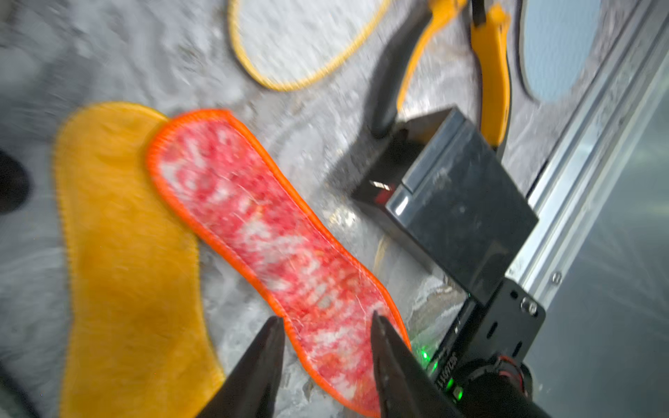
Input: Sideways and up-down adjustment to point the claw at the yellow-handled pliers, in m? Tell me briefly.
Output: Shift 0.042 m right and 0.079 m up.
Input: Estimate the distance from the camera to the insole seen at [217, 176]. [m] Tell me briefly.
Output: About 0.132 m.
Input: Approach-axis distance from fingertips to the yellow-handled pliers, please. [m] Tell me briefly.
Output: 0.097 m or so.
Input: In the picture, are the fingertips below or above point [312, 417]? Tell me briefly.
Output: The fingertips appear above point [312, 417] in the picture.
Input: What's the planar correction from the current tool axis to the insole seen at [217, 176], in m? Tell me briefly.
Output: Translate 0.063 m left and 0.039 m up.
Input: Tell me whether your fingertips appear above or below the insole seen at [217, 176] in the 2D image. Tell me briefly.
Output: In the 2D image, the fingertips are below the insole seen at [217, 176].
